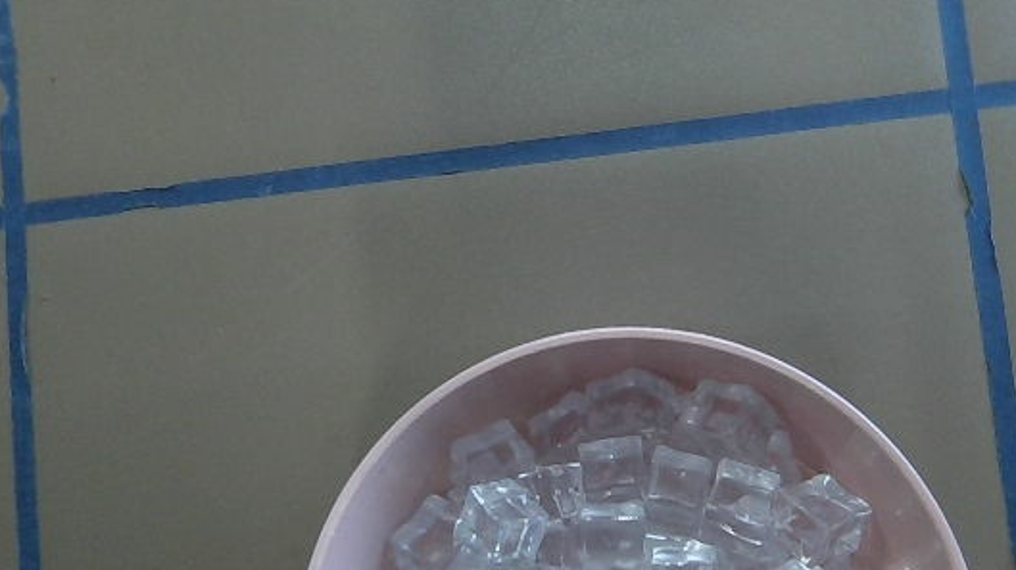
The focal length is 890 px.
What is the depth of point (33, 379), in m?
0.381
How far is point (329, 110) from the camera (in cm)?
38.0
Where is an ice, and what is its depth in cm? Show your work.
Location: (423, 549)
Edge pixels: (407, 522), (453, 557)
Span in the image = sqrt((453 - 407)^2 + (557 - 522)^2) = 58 px
Real span: about 2.1 cm
Distance = focal length * real span / span in the image = 890 * 2.1 / 58 = 32.2 cm
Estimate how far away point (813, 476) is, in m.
0.311
